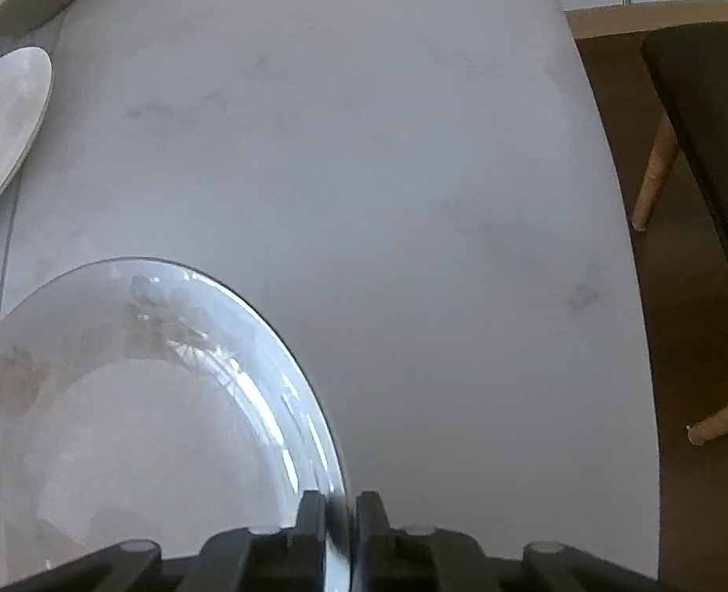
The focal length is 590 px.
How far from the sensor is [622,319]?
18.5 centimetres

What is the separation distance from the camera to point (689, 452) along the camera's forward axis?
2.738 feet

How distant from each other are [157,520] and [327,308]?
99mm

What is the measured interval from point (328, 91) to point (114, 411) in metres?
0.17

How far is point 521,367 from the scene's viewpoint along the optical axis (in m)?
0.19

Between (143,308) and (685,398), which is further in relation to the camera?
(685,398)

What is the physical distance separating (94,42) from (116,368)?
25.9 cm

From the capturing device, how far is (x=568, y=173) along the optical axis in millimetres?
208

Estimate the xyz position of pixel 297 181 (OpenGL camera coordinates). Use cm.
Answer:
(-2.8, 4.8, -24.4)

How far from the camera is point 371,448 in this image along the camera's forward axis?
0.20 m

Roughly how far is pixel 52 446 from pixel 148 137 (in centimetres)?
16.5

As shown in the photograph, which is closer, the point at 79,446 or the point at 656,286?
the point at 79,446

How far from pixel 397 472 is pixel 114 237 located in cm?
17.8

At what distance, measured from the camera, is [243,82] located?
0.28m

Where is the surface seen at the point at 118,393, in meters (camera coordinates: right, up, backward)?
(-0.089, -0.034, -0.199)

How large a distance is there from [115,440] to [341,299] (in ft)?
0.32

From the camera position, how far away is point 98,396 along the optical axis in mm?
201

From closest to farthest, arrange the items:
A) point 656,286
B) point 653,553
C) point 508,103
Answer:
point 653,553 → point 508,103 → point 656,286

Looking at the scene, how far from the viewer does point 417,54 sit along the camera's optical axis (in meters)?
0.25

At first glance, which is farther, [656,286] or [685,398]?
[656,286]

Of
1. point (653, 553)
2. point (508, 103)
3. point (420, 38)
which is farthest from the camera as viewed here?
point (420, 38)

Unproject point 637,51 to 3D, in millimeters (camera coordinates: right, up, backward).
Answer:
(590, 543, -1101)

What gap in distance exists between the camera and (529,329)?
193 millimetres
